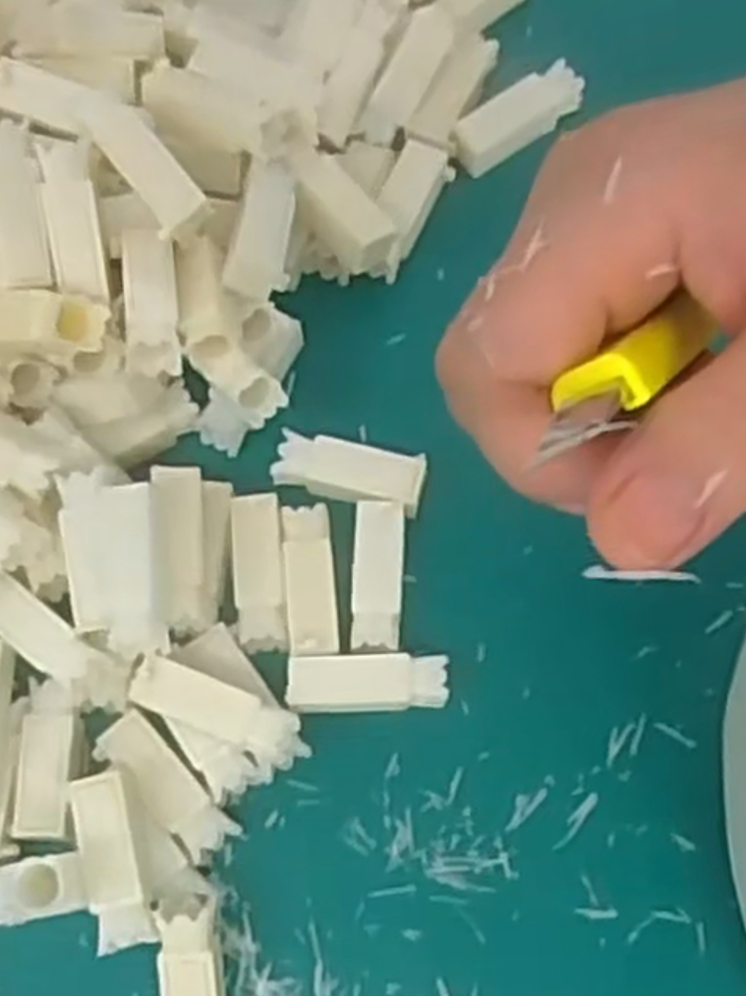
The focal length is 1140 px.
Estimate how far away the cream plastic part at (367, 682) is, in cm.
44.4
